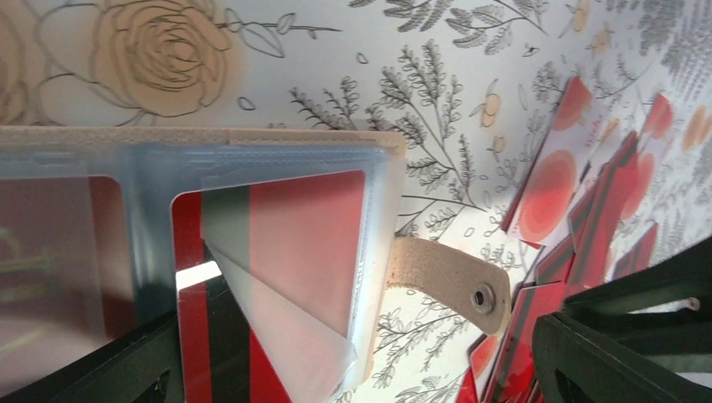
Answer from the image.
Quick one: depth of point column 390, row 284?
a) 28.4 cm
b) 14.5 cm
b
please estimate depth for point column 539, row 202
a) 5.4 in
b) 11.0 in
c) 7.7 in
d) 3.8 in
c
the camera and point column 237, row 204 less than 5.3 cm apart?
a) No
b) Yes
a
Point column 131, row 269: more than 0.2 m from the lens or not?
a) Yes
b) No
b
